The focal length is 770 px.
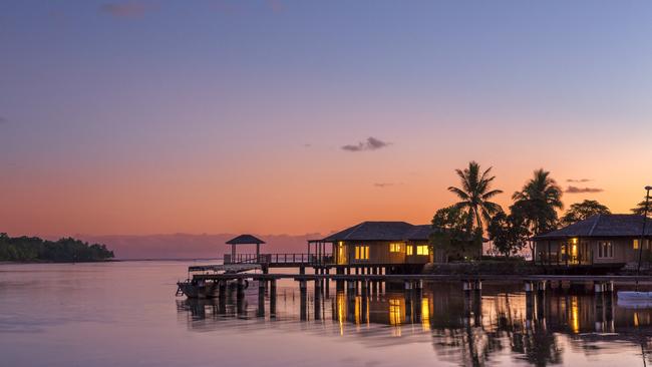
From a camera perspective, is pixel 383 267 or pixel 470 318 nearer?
pixel 470 318

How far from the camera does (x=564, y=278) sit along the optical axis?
5056 cm

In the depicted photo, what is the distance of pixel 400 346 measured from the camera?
32594 millimetres

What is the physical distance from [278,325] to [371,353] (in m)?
11.5

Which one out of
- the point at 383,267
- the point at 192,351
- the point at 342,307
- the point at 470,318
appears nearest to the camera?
the point at 192,351

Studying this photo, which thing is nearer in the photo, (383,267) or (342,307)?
(342,307)

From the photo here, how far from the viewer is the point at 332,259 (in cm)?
7725

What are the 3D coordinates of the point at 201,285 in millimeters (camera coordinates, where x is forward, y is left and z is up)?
(60156, 9785, -7978)

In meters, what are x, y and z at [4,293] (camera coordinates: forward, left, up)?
(77.56, 32.48, -11.10)

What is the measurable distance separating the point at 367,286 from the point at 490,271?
1150 centimetres

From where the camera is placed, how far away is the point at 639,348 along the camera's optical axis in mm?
30703

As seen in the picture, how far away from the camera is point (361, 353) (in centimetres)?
3094

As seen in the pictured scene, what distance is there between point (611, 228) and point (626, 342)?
36236mm

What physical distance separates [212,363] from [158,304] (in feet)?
105

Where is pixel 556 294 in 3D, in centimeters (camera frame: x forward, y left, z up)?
(6256, -1876, -903)

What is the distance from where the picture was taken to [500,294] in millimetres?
63594

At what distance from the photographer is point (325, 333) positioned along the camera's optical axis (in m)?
37.7

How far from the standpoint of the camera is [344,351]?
3147 cm

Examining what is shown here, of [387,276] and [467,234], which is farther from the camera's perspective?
[467,234]

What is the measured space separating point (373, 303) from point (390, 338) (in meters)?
20.7

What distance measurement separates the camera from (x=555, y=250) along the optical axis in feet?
241

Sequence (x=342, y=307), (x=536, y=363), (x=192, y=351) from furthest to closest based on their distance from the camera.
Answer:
(x=342, y=307) > (x=192, y=351) > (x=536, y=363)

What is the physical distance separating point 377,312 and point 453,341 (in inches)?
579
